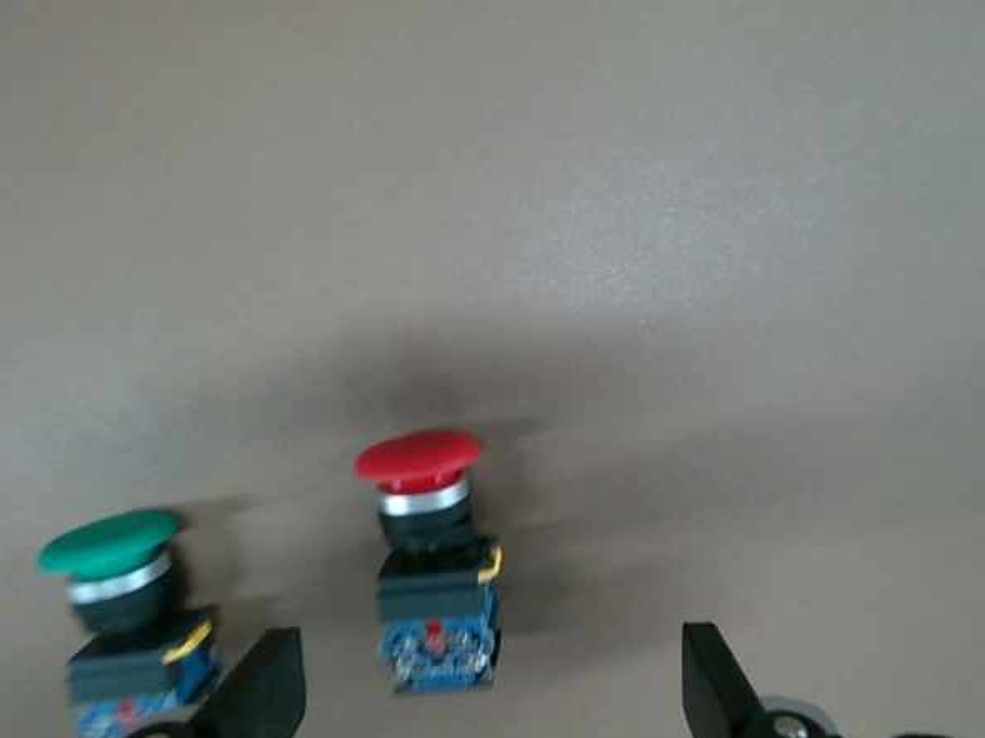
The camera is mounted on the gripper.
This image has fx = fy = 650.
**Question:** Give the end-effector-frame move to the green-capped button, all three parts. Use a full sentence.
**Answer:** I can touch the green-capped button with my fingertips by moving 12.6 cm to the left, 0.8 cm up and 4.4 cm forward.

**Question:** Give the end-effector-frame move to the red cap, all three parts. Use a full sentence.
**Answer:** I can touch the red cap with my fingertips by moving 2.5 cm to the left, 3.6 cm up and 4.3 cm forward.

